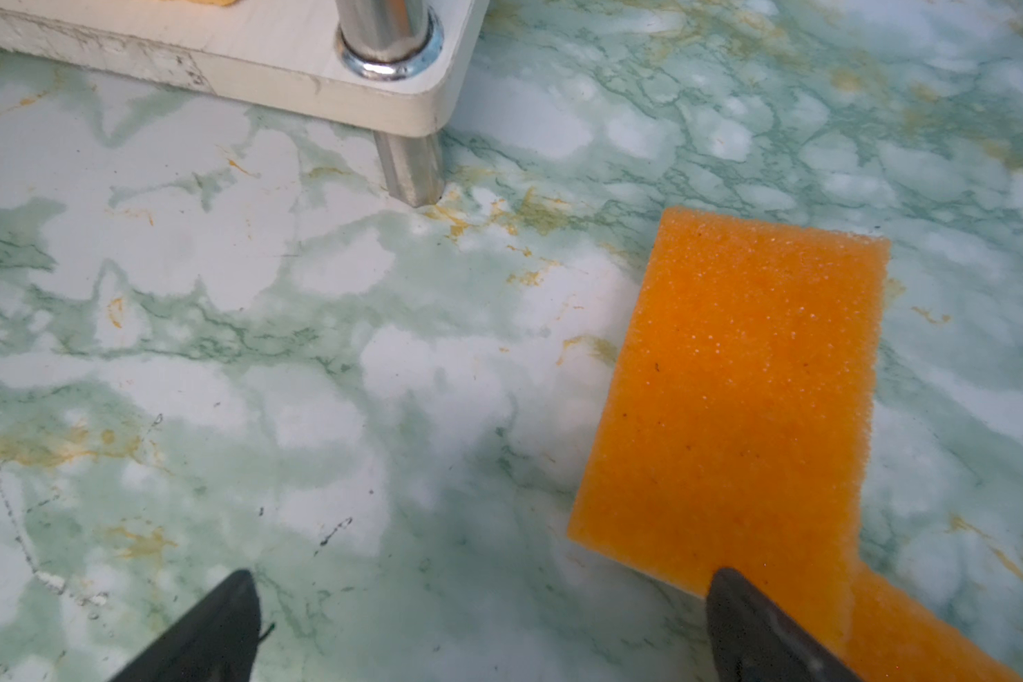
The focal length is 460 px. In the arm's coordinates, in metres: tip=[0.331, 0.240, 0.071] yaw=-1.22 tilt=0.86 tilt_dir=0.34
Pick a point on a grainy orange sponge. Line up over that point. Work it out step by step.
Grainy orange sponge: at (724, 471)
Where the gripper would land: (475, 571)
Error right in the picture ≈ 0.070 m
Error up in the picture ≈ 0.025 m
Picture right, in the arm's axes = (cos(yaw), sin(yaw)) = (cos(-1.22), sin(-1.22)) = (0.344, -0.939)
Picture up, in the arm's axes = (-sin(yaw), cos(yaw)) = (0.939, 0.344)
Move = error right × picture right + error up × picture up = 0.070 × (0.344, -0.939) + 0.025 × (0.939, 0.344) = (0.048, -0.057) m
Goal = tip + move = (0.331, 0.240) + (0.048, -0.057) = (0.379, 0.183) m
Length of the move = √(0.048² + (-0.057)²) = 0.075 m
Lined up before the move (within 0.02 m)? 0.075 ≥ 0.02, so no
